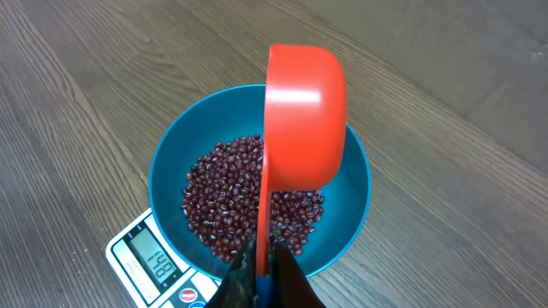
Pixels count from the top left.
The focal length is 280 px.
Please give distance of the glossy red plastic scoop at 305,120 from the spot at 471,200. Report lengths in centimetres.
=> 32.1 centimetres
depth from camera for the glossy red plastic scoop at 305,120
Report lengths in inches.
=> 3.8 inches
